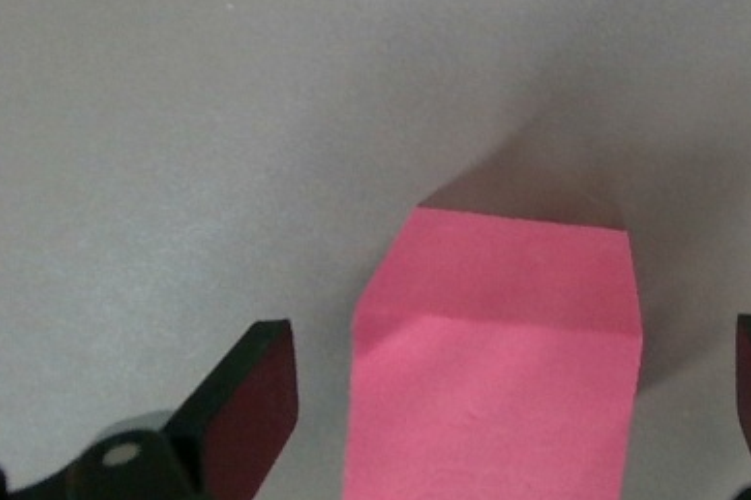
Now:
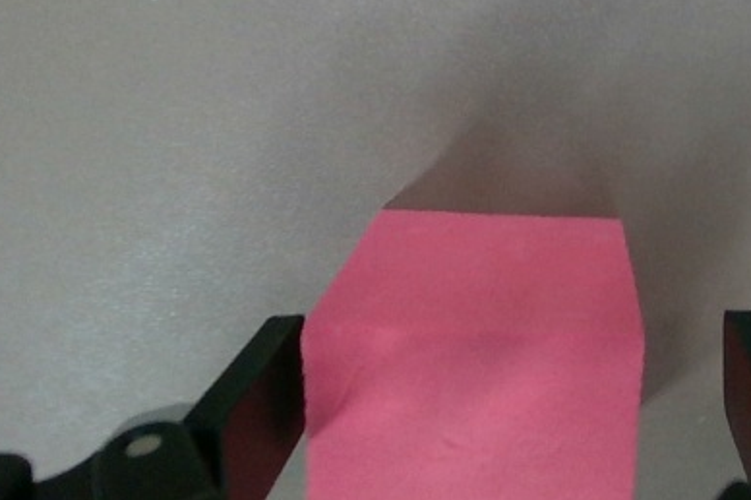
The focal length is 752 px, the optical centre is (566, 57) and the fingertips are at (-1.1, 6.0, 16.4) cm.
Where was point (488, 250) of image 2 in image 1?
[511, 251]
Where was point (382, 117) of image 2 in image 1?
[421, 123]
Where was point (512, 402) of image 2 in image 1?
[525, 383]
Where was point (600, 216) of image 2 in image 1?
[611, 225]
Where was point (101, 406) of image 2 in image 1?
[155, 360]
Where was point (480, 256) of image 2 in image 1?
[504, 256]
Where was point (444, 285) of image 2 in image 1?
[474, 280]
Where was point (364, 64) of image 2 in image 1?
[408, 74]
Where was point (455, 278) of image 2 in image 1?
[484, 274]
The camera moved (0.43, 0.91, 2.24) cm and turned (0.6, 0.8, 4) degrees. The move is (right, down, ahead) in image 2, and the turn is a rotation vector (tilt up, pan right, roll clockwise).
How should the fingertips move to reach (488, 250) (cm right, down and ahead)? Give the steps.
Same point in image 1: (511, 251)
Lens distortion: small
With the camera's turn undone = (511, 251) rotated by (-0.6, -0.8, -4) degrees = (514, 263)
Disparity in x = 514 - 488 = 26 px
Pixels from centre = 514 - 566 = -52 px
Depth = (focal length * move right - pixels from centre * move ahead) / disparity = (752 * 0.43 - (-52) * 2.24) / 26 = (323.36 - (-116.48)) / 26 = 439.84 / 26 = 16.9 cm
Right of the camera = (x - centre x) * depth / focal length = (488 - 566) * 16.9 / 752 = -1.8 cm
Down from the camera = (y - centre y) * depth / focal length = (250 - 57) * 16.9 / 752 = 4.3 cm
From the fingertips = (right, down, depth) - fingertips = (-1.8, 4.3, 16.9) - (-1.1, 6.0, 16.4) = (-0.7, -1.7, 0.5) cm
Between the fingers? maybe
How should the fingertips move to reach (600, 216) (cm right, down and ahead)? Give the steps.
Same point in image 1: (611, 225)
Lens distortion: small, but the shift is too small to rely on once the turn is undone
Depth ≈ 18.9 cm
Right of the camera = (x - centre x) * depth / focal length = (600 - 566) * 18.9 / 752 = 0.9 cm
Down from the camera = (y - centre y) * depth / focal length = (216 - 57) * 18.9 / 752 = 4.0 cm
From the fingertips = (right, down, depth) - fingertips = (0.9, 4.0, 18.9) - (-1.1, 6.0, 16.4) = (2.0, -2.0, 2.5) cm
Between the fingers? no
